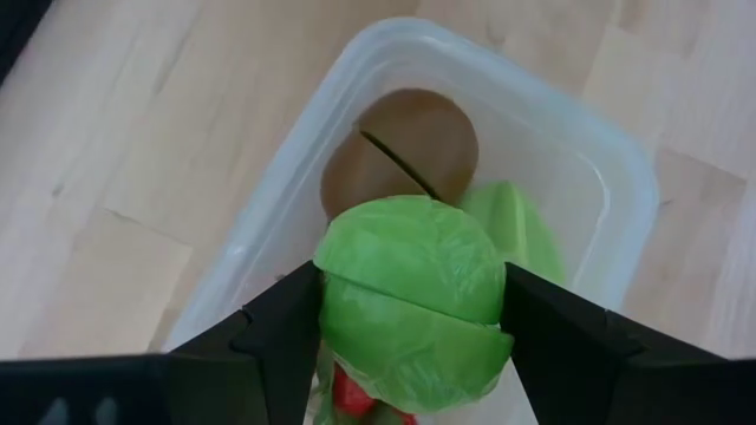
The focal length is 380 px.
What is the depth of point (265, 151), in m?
0.18
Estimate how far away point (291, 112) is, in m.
0.18
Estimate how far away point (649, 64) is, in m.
0.20
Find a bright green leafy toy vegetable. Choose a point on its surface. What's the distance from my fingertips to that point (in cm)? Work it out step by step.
Where the fingertips would meet: pixel (416, 283), depth ≈ 11.0 cm
Bright green leafy toy vegetable: pixel (408, 259), depth ≈ 8.7 cm
Ahead = object depth - fingertip depth = 8.7 - 11.0 = -2.3 cm
Right of the fingertips ≈ -0.4 cm
Down from the fingertips ≈ -0.9 cm
Distance = sqrt(ahead^2 + right^2 + down^2) = sqrt((-2.3)^2 + (-0.4)^2 + (-0.9)^2) = 2.5 cm
